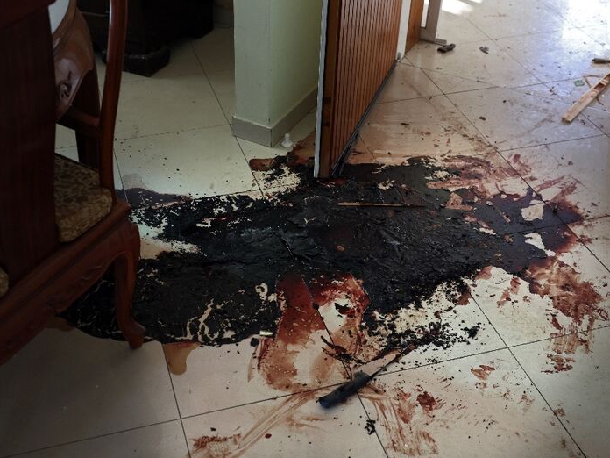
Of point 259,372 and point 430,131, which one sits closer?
point 259,372

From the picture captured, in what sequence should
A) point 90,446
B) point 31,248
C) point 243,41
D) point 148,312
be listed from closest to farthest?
1. point 31,248
2. point 90,446
3. point 148,312
4. point 243,41

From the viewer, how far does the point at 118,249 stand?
63.2 inches

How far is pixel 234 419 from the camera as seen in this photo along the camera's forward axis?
1708 mm

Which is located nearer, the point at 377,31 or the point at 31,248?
the point at 31,248

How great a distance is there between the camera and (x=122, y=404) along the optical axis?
1.73 meters

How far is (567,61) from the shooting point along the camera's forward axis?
3.42 m

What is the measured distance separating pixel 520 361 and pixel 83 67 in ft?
4.44

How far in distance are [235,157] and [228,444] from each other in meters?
1.28

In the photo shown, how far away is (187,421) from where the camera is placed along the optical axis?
1696mm

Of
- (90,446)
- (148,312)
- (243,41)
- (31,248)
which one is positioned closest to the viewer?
(31,248)

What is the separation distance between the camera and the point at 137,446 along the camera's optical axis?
163 cm

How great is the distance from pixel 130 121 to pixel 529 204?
1.61 metres

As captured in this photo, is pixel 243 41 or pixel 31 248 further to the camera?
pixel 243 41

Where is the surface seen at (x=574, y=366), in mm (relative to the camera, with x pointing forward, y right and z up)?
(1892, 729, -372)

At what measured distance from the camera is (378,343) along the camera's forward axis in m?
1.93

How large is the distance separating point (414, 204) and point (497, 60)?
4.42 feet

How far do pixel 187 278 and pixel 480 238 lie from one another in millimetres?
975

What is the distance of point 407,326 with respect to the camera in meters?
1.98

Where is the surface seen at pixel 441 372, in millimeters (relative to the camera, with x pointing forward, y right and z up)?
(1856, 365, -384)

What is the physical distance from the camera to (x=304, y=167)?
262 cm

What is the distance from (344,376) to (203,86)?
5.74 feet

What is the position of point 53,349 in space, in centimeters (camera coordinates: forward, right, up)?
(185, -69, -33)
